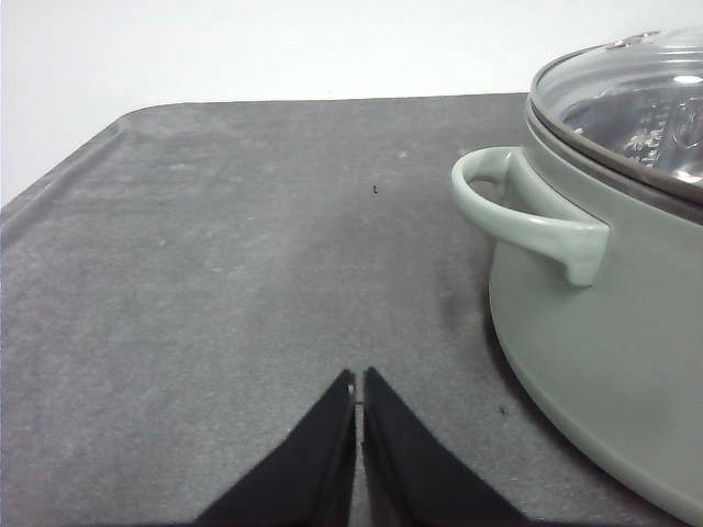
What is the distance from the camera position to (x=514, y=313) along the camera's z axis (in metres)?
0.234

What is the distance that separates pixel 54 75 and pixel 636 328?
2.623ft

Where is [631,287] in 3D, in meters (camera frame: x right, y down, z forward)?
(0.087, 0.008, 0.164)

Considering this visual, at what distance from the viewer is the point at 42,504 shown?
0.226 metres

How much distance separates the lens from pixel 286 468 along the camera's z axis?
0.267ft

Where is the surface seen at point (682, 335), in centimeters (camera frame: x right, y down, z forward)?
(9.8, 2.3, 15.5)

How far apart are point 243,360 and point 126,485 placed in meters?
0.087

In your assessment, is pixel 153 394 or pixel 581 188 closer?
pixel 581 188

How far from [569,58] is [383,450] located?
0.245 m

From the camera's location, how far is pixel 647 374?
0.170m

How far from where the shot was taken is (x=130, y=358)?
30.1cm

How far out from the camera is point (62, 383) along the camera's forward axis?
28.6 cm

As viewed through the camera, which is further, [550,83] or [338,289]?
[338,289]

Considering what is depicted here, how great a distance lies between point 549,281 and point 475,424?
3.73 inches

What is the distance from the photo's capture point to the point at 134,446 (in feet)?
0.821

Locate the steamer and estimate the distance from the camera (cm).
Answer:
(615, 331), 17.4 cm

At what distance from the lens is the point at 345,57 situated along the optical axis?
2.255 feet
